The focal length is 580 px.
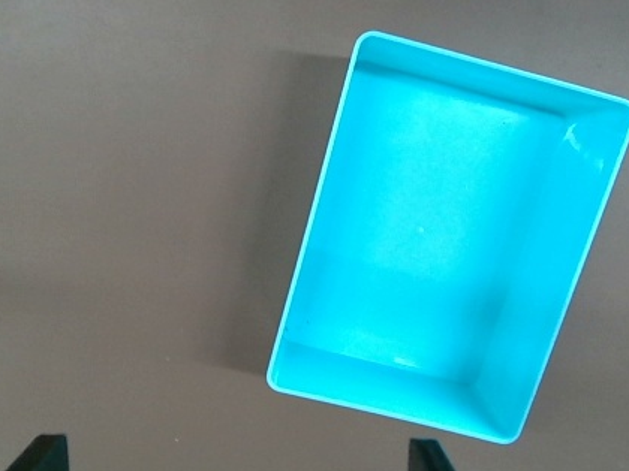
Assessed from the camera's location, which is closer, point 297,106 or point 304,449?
point 297,106

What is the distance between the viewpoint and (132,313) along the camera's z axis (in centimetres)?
60.4

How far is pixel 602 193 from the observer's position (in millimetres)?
481

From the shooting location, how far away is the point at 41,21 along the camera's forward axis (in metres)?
0.55

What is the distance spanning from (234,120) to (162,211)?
0.12 metres

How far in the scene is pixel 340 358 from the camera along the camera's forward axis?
2.001 feet

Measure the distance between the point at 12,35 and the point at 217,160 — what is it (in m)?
0.23

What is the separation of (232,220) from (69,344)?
0.23 meters

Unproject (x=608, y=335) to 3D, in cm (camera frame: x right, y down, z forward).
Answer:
(31.4, 10.7, 63.3)

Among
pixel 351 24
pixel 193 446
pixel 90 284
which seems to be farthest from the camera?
pixel 193 446

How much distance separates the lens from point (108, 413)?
625 millimetres

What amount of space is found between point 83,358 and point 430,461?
0.56 m

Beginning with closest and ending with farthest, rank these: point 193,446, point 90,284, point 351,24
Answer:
point 351,24 → point 90,284 → point 193,446

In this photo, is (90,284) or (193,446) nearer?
(90,284)

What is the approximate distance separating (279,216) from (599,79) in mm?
342

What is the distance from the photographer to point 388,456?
2.131 feet

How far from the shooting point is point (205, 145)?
0.57 metres

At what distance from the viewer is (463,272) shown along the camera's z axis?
0.61 m

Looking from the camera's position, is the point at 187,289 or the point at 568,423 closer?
the point at 187,289

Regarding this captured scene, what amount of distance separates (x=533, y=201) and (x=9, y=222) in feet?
1.76

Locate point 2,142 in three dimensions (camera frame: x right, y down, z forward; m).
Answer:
(-0.314, -0.094, 0.564)

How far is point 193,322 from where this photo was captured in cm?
60.9

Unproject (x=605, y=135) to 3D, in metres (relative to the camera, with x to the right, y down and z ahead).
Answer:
(0.246, -0.085, 0.504)
